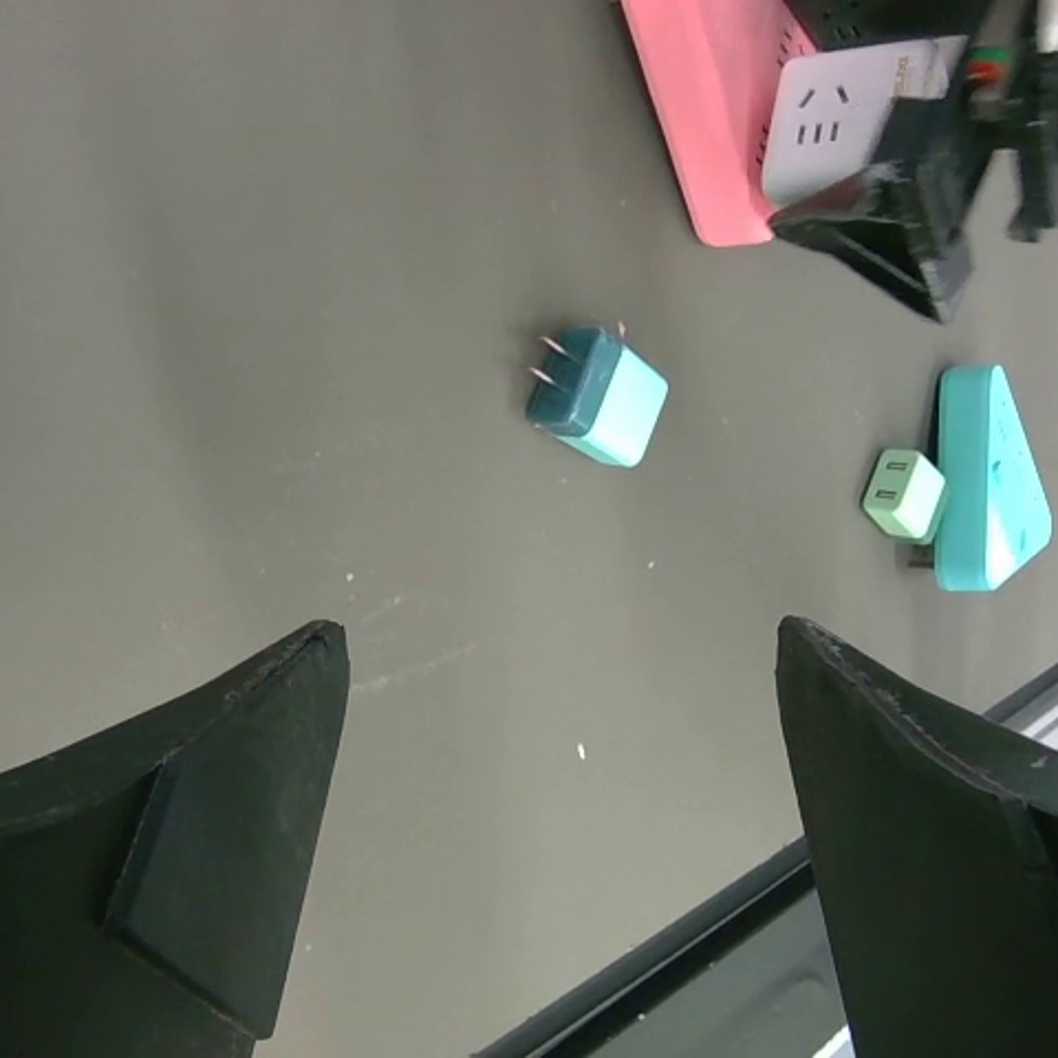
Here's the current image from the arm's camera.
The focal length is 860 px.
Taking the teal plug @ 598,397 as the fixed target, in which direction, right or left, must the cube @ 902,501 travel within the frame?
Left
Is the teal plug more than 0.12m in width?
No
